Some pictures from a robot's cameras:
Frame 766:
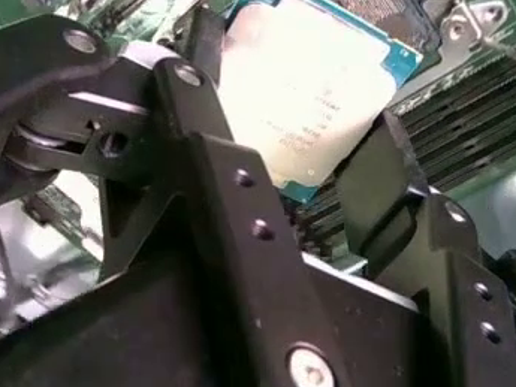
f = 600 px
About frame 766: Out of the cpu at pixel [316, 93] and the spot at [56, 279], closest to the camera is the cpu at pixel [316, 93].
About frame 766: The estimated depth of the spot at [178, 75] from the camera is 108 millimeters.
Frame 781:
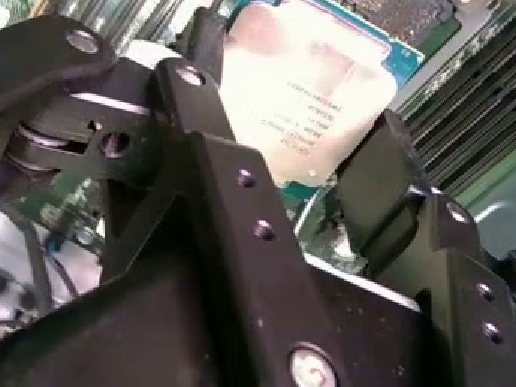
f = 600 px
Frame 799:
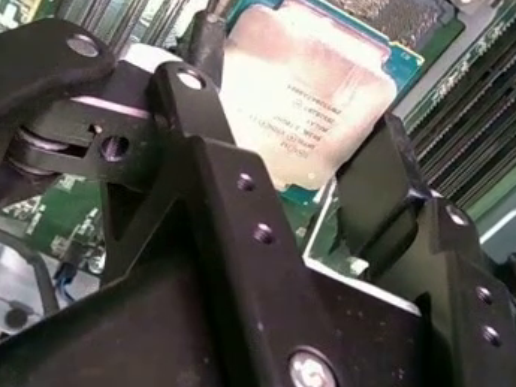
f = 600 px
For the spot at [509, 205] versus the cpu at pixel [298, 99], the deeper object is the spot at [509, 205].
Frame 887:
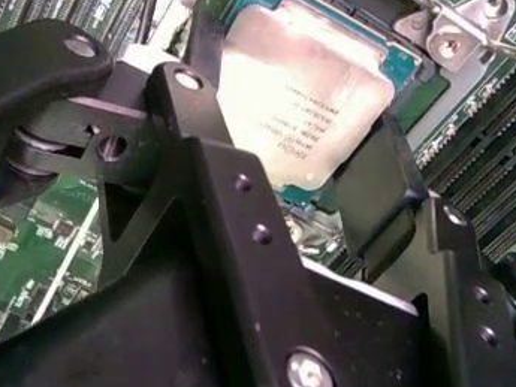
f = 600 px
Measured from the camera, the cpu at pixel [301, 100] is 141 millimeters away.
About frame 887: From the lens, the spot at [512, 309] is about 112 millimeters away.
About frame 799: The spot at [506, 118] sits 198 millimeters from the camera.
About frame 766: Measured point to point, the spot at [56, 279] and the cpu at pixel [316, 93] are 203 millimeters apart.
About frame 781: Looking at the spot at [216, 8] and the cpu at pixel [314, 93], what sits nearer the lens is the cpu at pixel [314, 93].
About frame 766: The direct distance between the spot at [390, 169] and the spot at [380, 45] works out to 30 millimeters.
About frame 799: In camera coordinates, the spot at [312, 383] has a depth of 63 millimeters.
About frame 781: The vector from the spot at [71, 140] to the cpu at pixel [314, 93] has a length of 61 millimeters.
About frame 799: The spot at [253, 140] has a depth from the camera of 148 millimeters.
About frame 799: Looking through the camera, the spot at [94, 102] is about 98 millimeters away.
